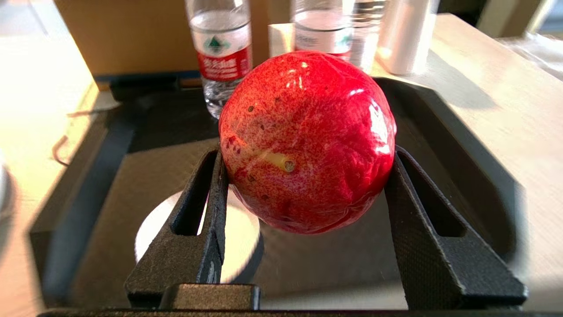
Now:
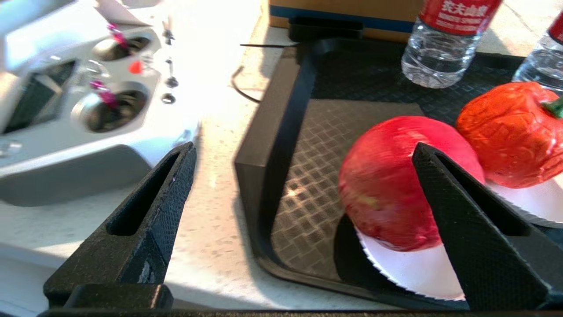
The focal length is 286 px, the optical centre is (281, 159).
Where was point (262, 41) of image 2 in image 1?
[90, 107]
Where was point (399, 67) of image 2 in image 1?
[206, 109]
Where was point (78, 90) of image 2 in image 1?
out of view
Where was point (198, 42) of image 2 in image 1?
[21, 121]
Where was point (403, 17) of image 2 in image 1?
hidden
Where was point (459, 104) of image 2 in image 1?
hidden
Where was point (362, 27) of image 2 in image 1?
[175, 80]
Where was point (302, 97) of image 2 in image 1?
[114, 155]
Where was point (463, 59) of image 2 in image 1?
hidden
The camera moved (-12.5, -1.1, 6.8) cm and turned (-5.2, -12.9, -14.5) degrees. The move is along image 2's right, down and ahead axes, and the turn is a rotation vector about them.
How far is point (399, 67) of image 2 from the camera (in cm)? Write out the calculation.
In image 1: (206, 109)
Lens distortion: small
With the camera's turn undone = (206, 109) rotated by (5.2, 12.9, 14.5) degrees = (288, 75)
Shift in x = 288 - 399 = -111 px
Pixels from centre = 288 - 281 = 7 px
Depth = (focal length * move right - pixels from centre * move ahead) / shift = (286 * (-12.5) - 7 * 6.8) / (-111) = (-3575 - 47.6) / (-111) = -3622.6 / (-111) = 32.6 cm
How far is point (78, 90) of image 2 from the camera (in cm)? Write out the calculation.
In image 1: out of view, so can't triangulate
Estimated depth ~ 22.6 cm
